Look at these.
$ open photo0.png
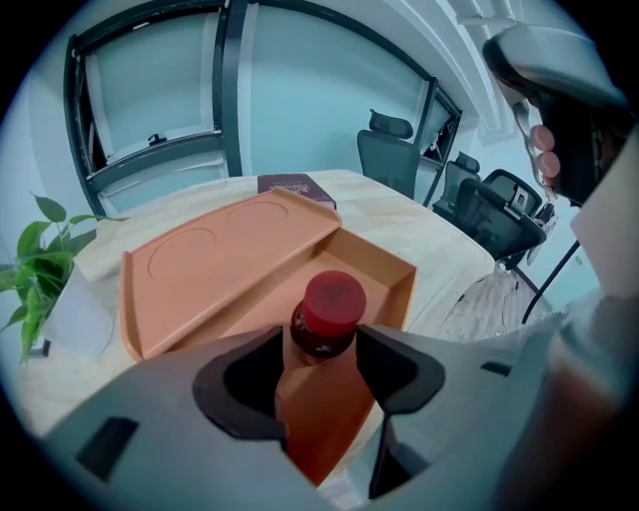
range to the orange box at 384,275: 20 cm
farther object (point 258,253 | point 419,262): Point 419,262
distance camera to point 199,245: 14 cm
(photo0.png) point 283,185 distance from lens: 35 cm
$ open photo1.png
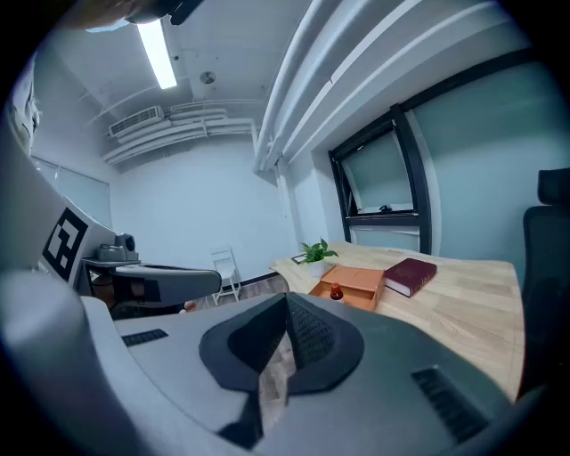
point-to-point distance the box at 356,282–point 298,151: 178 cm
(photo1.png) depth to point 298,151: 172 cm
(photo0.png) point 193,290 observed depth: 10 cm
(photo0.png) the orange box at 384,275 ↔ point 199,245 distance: 23 cm
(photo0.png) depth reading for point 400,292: 17 cm
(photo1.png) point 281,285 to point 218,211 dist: 163 cm
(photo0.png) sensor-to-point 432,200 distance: 201 cm
